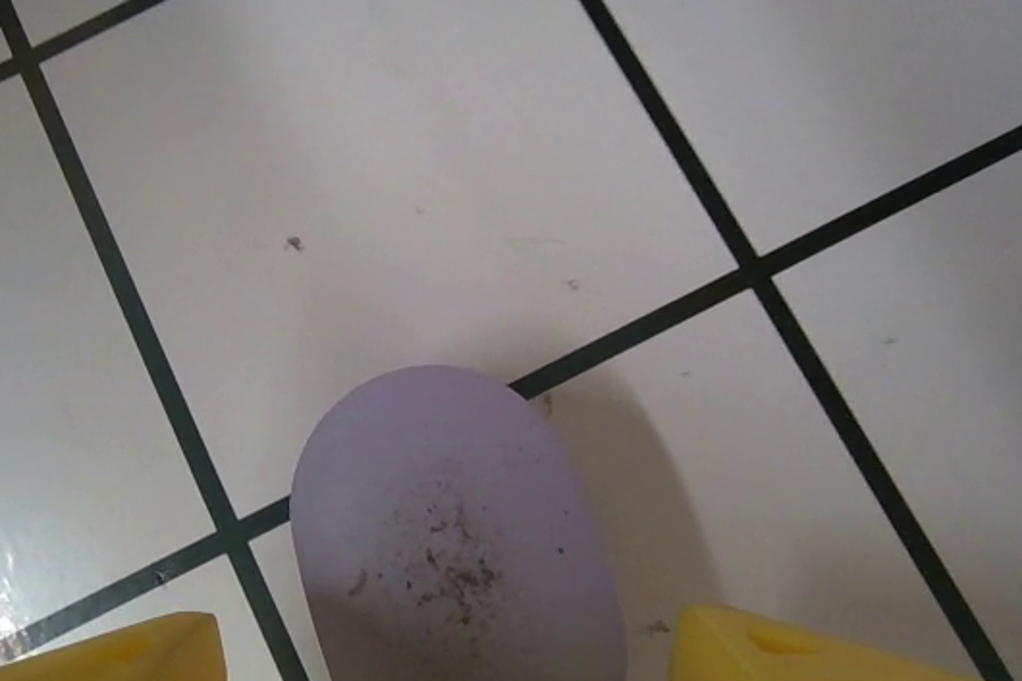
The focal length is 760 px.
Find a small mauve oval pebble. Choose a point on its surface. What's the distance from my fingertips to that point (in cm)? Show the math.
Where the fingertips would meet: at (446, 652), depth ~ 9.3 cm
Small mauve oval pebble: at (457, 579), depth ~ 9.9 cm
Ahead = object depth - fingertip depth = 9.9 - 9.3 = 0.6 cm
Right of the fingertips ~ 0.2 cm
Down from the fingertips ~ -0.7 cm
Straight-line distance = sqrt(ahead**2 + right**2 + down**2) = sqrt(0.6**2 + 0.2**2 + (-0.7)**2) = 0.9 cm
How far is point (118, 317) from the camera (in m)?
0.14
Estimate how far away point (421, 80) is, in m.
0.14
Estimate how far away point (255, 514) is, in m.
0.13
